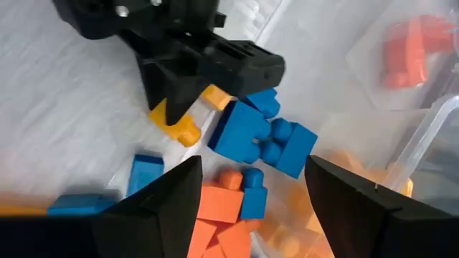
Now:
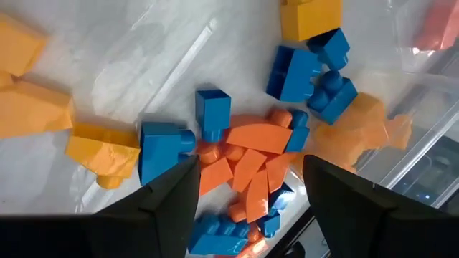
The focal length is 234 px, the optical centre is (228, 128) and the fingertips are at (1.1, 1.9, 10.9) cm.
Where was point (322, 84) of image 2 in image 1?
[272, 135]
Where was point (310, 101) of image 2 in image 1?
[262, 156]
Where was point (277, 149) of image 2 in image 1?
[228, 217]
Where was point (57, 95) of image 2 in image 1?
out of view
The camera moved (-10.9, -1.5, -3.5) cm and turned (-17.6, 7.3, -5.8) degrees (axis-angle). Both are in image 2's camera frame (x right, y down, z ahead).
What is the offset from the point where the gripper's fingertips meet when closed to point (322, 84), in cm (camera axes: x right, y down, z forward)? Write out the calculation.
Match in image 1: (272, 135)
Lens distortion: small
With the camera's turn undone = (272, 135) rotated by (17.6, -7.3, 5.8) degrees = (245, 65)
Parallax in x = 245 - 322 = -77 px
Pixels from centre = 245 - 228 = 17 px
Depth = (focal length * move right - pixels from centre * move ahead) / parallax = (234 * (-10.9) - 17 * (-3.5)) / (-77) = (-2550.6 - (-59.5)) / (-77) = -2491.1 / (-77) = 32.4 cm
Right of the camera = (x - centre x) * depth / focal length = (322 - 228) * 32.4 / 234 = 13.0 cm
Down from the camera = (y - centre y) * depth / focal length = (84 - 128) * 32.4 / 234 = -6.1 cm
Offset = (right, down, depth) - fingertips = (13.0, -6.1, 32.4) - (1.1, 1.9, 10.9) = (11.9, -8.0, 21.5) cm
Between the fingers? no
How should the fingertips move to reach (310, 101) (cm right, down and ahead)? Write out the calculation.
Match in image 1: (262, 156)
Lens distortion: small
With the camera's turn undone = (262, 156) rotated by (17.6, -7.3, 5.8) degrees = (233, 85)
Parallax in x = 233 - 310 = -77 px
Pixels from centre = 233 - 228 = 5 px
Depth = (focal length * move right - pixels from centre * move ahead) / parallax = (234 * (-10.9) - 5 * (-3.5)) / (-77) = (-2550.6 - (-17.5)) / (-77) = -2533.1 / (-77) = 32.9 cm
Right of the camera = (x - centre x) * depth / focal length = (310 - 228) * 32.9 / 234 = 11.5 cm
Down from the camera = (y - centre y) * depth / focal length = (101 - 128) * 32.9 / 234 = -3.8 cm
Offset = (right, down, depth) - fingertips = (11.5, -3.8, 32.9) - (1.1, 1.9, 10.9) = (10.4, -5.7, 22.0) cm
Between the fingers? no
